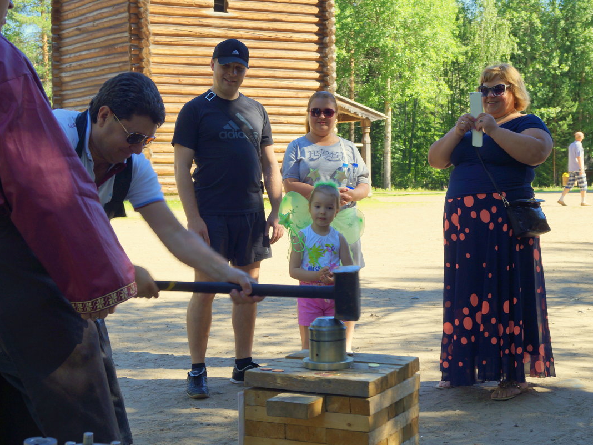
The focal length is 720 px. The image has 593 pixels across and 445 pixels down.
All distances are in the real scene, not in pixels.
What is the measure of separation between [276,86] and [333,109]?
13.7 m

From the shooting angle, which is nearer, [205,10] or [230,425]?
[230,425]

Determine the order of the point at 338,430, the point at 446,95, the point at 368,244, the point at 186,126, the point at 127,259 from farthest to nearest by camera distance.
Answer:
the point at 446,95 > the point at 368,244 > the point at 186,126 > the point at 338,430 > the point at 127,259

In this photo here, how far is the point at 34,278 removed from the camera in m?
1.74

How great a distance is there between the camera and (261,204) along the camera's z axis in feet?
15.3

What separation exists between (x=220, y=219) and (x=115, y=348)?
1683 mm

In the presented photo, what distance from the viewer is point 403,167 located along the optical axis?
153 ft

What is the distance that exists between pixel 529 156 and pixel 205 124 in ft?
6.35

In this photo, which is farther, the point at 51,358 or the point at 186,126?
the point at 186,126

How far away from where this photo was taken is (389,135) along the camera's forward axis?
39.3m

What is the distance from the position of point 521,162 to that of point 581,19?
44705mm

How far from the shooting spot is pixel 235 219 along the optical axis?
448cm

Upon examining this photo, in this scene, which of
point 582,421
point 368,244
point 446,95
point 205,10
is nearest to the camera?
point 582,421

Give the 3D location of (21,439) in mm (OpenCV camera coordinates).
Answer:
(-780, 614, 2025)

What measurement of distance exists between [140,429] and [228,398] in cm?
65

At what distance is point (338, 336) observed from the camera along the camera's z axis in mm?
2405

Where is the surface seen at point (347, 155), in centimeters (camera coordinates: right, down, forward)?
(34, -45, 474)

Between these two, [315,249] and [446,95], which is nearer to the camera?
[315,249]

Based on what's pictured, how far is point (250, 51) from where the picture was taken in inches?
697

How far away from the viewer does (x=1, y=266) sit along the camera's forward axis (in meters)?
1.71

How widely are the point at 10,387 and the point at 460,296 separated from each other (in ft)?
9.35

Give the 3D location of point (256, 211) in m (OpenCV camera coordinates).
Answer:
(-0.26, -0.07, 4.59)

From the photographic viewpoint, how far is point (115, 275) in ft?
5.55
